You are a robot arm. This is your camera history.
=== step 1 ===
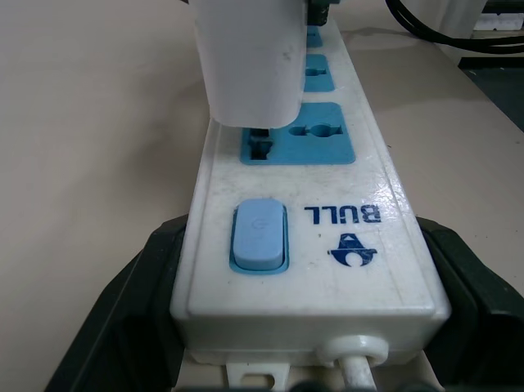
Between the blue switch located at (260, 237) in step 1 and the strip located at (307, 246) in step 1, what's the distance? The 3D distance between the blue switch located at (260, 237) in step 1 and the strip located at (307, 246) in step 1 comes to 1.1 cm.
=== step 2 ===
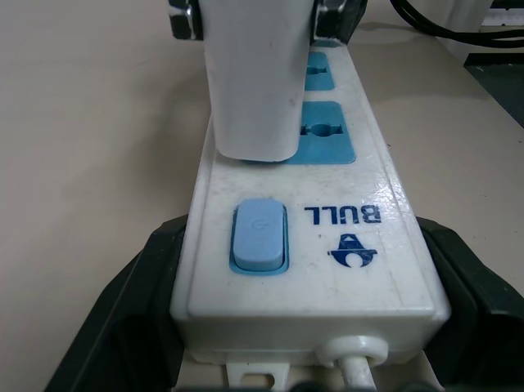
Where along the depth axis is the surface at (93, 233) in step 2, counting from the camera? The camera depth at the surface at (93, 233) in step 2 is 11.5 cm.
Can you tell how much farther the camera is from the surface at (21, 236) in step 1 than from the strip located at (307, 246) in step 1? The surface at (21, 236) in step 1 sits deeper in the scene than the strip located at (307, 246) in step 1, by 4.1 cm.
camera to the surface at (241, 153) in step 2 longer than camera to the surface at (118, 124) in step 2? Nope
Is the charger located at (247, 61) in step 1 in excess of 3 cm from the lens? Yep
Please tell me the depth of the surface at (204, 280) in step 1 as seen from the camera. Seen from the camera, the surface at (204, 280) in step 1 lies at a depth of 6.8 cm.
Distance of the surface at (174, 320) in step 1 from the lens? The surface at (174, 320) in step 1 sits 6.4 cm from the camera.
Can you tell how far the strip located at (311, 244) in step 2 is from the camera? The camera sees the strip located at (311, 244) in step 2 at a depth of 7.5 cm.
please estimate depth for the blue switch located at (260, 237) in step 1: Relative to the camera, the blue switch located at (260, 237) in step 1 sits at a depth of 7.1 cm.
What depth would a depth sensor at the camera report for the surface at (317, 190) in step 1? The surface at (317, 190) in step 1 is at a depth of 8.5 cm.
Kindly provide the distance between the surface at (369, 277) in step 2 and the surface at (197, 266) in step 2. The distance of the surface at (369, 277) in step 2 from the surface at (197, 266) in step 2 is about 3.7 cm.
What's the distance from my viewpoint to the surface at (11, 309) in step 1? The surface at (11, 309) in step 1 sits 9.6 cm from the camera.
